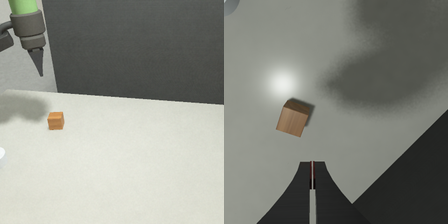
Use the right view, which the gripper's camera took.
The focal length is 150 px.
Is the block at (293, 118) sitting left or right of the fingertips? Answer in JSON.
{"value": "left"}
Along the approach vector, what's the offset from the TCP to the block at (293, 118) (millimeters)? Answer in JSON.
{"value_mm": 93}
